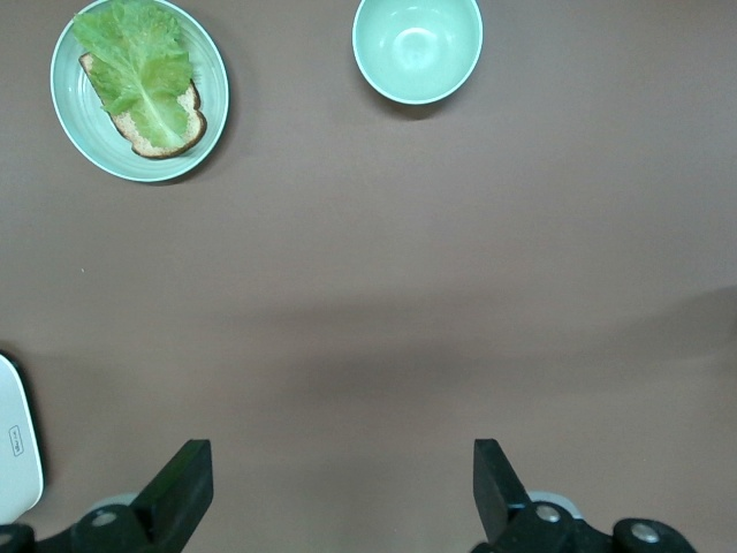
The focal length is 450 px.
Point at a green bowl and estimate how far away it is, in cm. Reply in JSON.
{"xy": [416, 48], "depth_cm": 50.1}
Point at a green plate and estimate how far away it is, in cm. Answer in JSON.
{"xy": [70, 126], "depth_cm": 50.6}
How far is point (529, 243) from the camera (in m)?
0.547
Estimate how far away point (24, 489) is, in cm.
57.0
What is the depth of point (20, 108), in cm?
52.4
